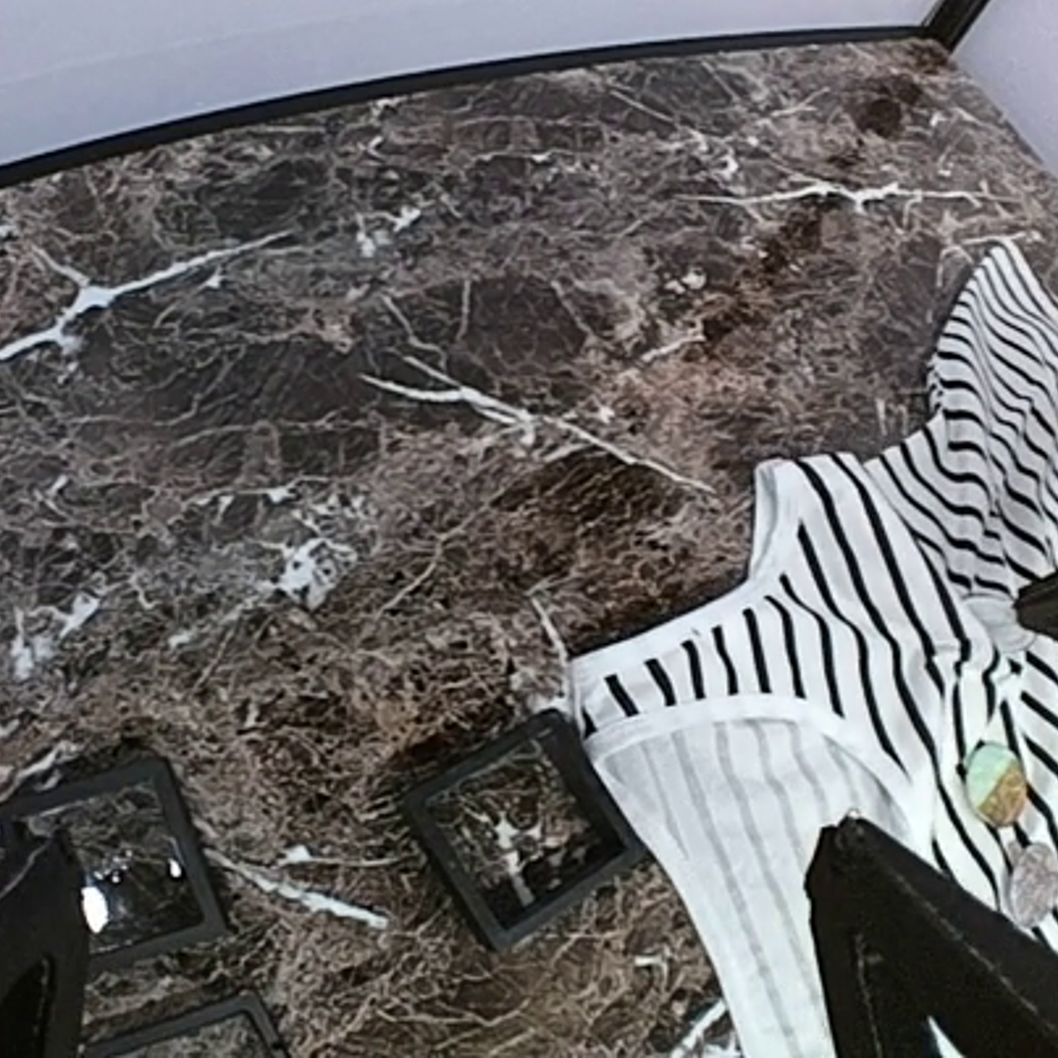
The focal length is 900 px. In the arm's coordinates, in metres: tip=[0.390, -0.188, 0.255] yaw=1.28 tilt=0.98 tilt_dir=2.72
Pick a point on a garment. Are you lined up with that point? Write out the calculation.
Garment: at (844, 636)
Going straight down, the gripper lands at: (308, 914)
Error right in the image ≈ 0.241 m
Error up in the image ≈ 0.110 m
Image right, in the arm's axes = (cos(yaw), sin(yaw)) = (cos(1.28), sin(1.28)) = (0.287, 0.958)
Image up, in the arm's axes = (-sin(yaw), cos(yaw)) = (-0.958, 0.287)
Move = error right * image right + error up * image up = 0.241 * (0.287, 0.958) + 0.110 * (-0.958, 0.287) = (-0.036, 0.262) m
Target = tip + move = (0.390, -0.188) + (-0.036, 0.262) = (0.354, 0.074) m
Distance to move = sqrt((-0.036)^2 + 0.262^2) = 0.264 m
Lined up (within 0.02 m)? 0.264 >= 0.02, so no
